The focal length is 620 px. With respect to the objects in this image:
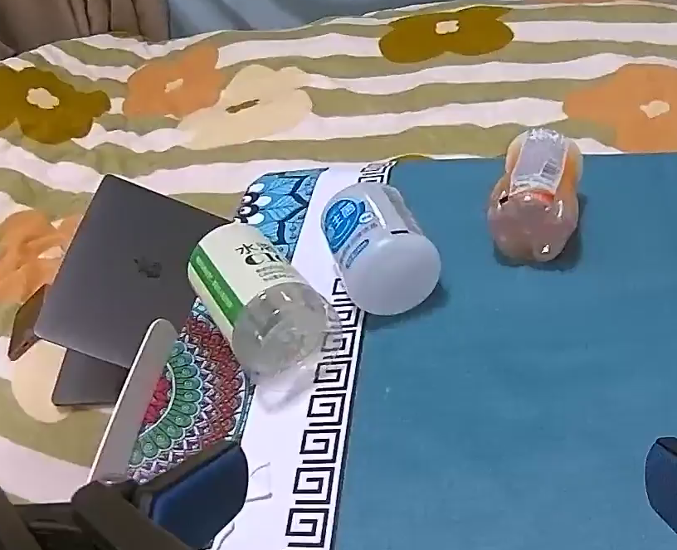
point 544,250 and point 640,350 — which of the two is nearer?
point 640,350

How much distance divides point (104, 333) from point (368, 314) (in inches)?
14.50

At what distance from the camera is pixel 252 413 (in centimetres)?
36.7

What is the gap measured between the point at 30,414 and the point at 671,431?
701mm

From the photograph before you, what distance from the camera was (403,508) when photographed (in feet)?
0.976

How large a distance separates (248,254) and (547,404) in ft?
0.652

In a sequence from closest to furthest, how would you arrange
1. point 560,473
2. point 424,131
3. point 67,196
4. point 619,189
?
point 560,473
point 619,189
point 424,131
point 67,196

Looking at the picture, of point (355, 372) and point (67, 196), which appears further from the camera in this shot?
point (67, 196)

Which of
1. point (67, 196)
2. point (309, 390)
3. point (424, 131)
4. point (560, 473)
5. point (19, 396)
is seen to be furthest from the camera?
point (67, 196)

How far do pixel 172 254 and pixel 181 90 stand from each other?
2.024ft

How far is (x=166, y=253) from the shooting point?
757 mm

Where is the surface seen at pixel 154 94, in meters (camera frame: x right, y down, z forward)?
(-0.406, -0.385, 1.261)

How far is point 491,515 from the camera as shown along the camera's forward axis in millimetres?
282

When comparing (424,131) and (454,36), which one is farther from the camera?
(454,36)

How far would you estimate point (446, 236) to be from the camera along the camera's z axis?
0.444 meters

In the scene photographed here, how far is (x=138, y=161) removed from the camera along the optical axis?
3.562ft

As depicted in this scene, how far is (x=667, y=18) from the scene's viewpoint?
1071 mm

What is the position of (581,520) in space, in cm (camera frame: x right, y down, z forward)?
(11.5, 12.0, 26.6)

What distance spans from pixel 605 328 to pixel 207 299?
24.5cm

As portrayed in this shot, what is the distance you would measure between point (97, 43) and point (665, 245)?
149.9 cm

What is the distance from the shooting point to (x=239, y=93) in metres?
1.160

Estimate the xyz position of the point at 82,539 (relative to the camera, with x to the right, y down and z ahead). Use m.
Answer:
(-0.043, 0.041, 0.088)

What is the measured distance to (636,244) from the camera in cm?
39.4
